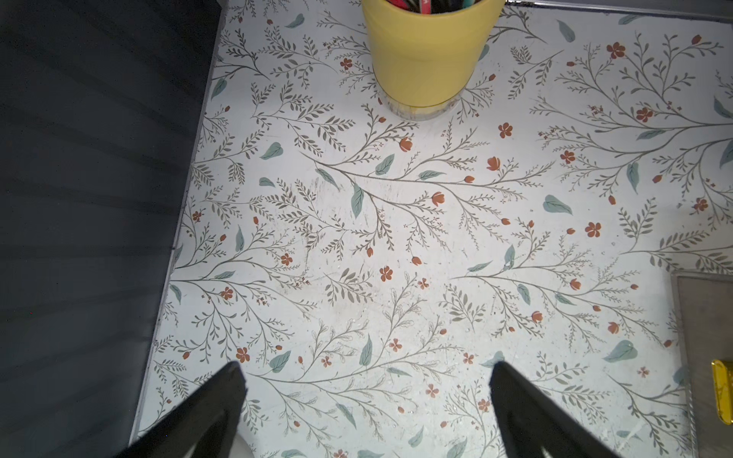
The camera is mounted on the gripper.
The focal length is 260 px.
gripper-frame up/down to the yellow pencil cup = up: 11.3 centimetres
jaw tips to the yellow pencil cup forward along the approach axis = 15.9 centimetres
